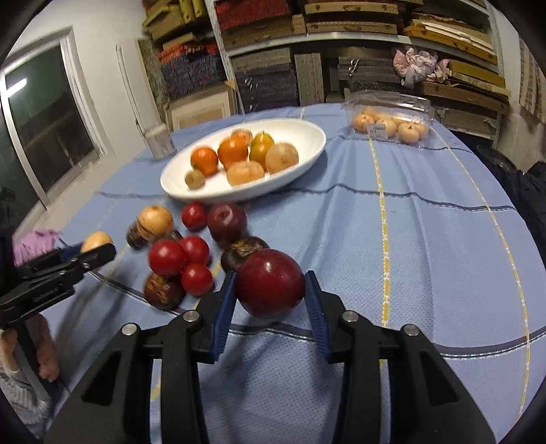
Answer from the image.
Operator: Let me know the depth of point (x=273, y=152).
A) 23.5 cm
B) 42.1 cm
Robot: A
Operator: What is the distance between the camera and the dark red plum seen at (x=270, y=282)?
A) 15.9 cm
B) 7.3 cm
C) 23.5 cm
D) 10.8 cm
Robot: D
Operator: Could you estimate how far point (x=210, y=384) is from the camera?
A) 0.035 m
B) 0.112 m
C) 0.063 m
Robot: B
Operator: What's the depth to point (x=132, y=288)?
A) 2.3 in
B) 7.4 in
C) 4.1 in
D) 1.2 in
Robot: B
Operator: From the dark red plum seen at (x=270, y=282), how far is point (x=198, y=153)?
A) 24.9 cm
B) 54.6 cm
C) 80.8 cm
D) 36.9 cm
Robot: A
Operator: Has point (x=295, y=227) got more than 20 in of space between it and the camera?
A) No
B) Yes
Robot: A
